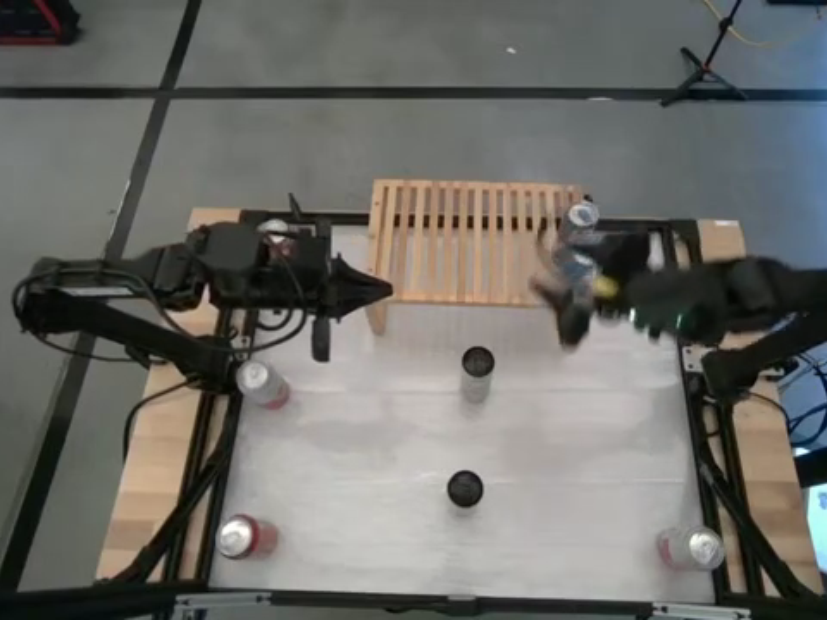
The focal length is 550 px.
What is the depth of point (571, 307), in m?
0.616
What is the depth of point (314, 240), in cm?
61.6
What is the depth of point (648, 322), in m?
0.612
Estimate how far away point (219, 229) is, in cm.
57.4
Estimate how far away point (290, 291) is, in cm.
63.2
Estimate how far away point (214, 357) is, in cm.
91.6
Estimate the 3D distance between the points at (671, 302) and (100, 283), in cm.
63.3
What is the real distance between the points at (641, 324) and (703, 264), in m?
0.096
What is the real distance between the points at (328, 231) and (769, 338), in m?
0.662
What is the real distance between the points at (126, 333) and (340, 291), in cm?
39.1
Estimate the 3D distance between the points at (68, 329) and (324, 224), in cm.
38.8
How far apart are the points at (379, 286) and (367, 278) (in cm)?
1.8
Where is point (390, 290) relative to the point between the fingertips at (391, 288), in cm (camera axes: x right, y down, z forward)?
-0.1, 0.2, -0.8
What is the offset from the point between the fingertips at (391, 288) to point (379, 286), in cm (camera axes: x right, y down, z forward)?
-1.4, -0.2, -1.1
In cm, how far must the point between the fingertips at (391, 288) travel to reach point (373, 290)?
2.8
